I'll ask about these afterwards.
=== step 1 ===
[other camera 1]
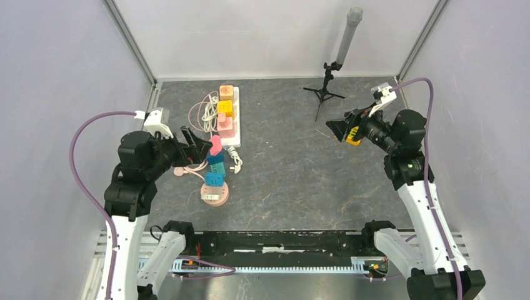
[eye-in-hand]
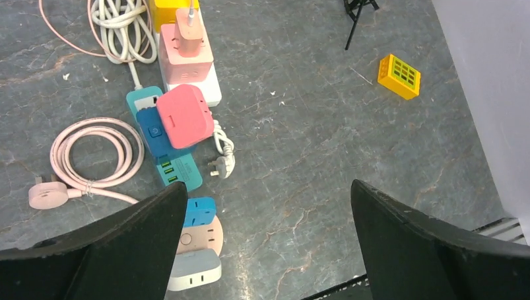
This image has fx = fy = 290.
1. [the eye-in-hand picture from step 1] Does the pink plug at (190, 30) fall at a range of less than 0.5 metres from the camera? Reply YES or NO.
YES.
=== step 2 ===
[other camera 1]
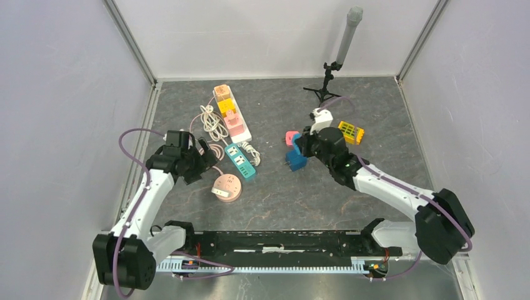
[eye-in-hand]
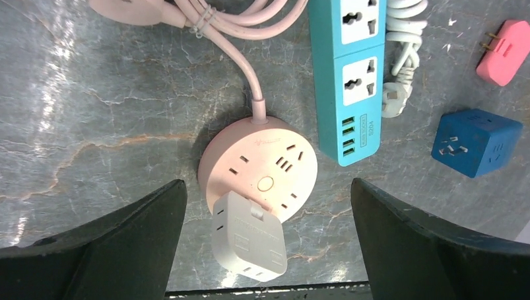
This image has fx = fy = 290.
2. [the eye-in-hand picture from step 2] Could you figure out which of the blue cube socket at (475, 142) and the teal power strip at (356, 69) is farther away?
The blue cube socket.
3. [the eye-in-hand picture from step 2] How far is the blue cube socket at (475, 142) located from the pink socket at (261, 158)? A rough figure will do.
Around 0.25 metres.
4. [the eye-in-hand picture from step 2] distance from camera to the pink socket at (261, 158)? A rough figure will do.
Around 0.22 metres.
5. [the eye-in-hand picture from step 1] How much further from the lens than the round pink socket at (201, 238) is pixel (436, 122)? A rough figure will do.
Around 0.31 metres.
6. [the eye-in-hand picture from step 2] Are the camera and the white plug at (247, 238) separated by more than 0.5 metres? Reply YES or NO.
NO.
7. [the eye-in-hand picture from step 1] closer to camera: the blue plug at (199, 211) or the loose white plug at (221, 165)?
The blue plug.
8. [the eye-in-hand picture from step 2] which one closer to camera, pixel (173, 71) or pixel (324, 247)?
Pixel (173, 71).
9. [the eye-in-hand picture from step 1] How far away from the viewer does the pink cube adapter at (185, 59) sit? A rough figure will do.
Around 0.37 metres.
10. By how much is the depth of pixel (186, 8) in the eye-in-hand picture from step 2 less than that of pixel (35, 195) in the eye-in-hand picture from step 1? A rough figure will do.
0.15 metres.
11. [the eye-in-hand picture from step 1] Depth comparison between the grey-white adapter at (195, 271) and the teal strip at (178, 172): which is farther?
The teal strip.
